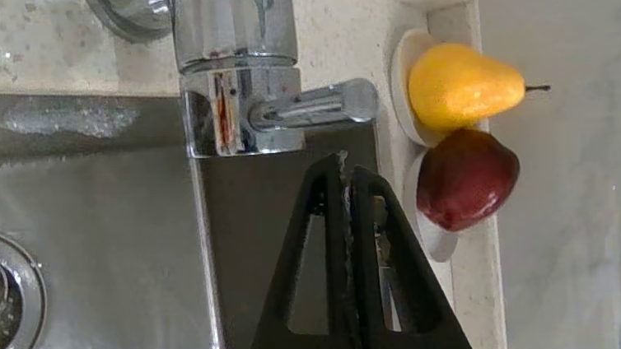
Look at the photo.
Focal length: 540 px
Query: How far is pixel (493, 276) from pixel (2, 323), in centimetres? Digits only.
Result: 45
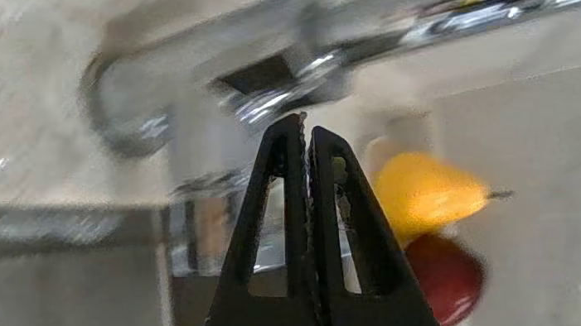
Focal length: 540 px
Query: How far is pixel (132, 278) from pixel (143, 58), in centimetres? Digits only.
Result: 35
